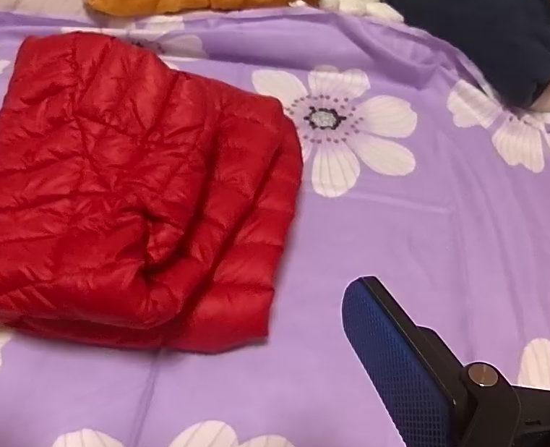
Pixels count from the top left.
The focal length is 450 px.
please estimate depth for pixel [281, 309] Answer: 0.354 meters
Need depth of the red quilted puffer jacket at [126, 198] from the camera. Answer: 0.258 meters
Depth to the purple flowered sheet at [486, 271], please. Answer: 0.395 meters
